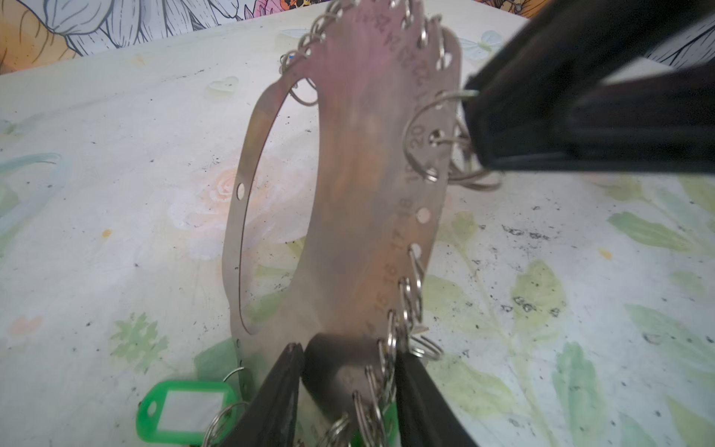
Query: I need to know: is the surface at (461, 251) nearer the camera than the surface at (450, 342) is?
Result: nope
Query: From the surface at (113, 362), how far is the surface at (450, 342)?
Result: roughly 18 cm
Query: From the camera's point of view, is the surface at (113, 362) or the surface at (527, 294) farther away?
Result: the surface at (527, 294)
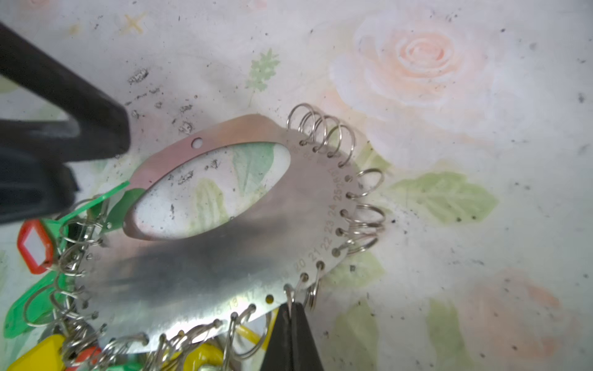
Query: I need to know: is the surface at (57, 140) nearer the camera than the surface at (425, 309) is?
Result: yep
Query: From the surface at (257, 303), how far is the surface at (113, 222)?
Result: roughly 11 cm
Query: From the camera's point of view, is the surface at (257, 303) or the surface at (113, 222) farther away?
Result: the surface at (113, 222)
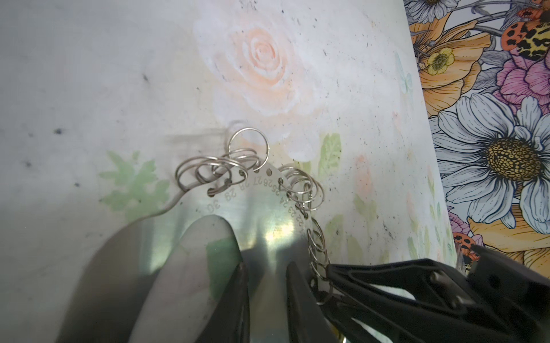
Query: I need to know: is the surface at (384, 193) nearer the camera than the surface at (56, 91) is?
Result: nope
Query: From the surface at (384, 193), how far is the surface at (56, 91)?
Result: roughly 29 cm
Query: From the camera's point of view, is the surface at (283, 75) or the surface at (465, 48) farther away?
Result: the surface at (465, 48)
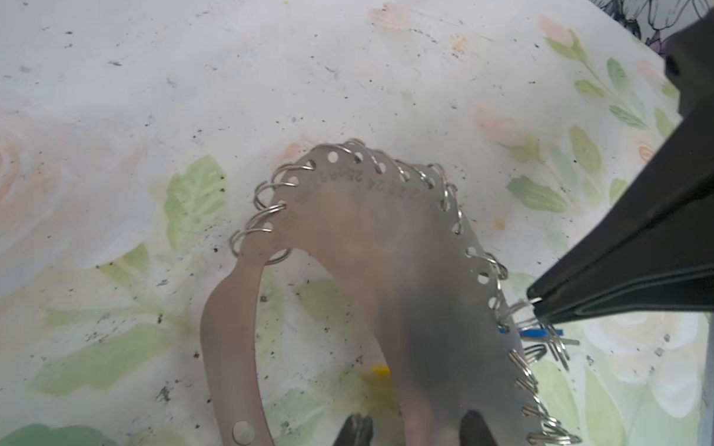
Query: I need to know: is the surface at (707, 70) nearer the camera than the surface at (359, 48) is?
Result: yep
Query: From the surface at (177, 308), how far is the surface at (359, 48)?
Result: roughly 22 cm
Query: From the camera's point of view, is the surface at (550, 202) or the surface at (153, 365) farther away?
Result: the surface at (550, 202)
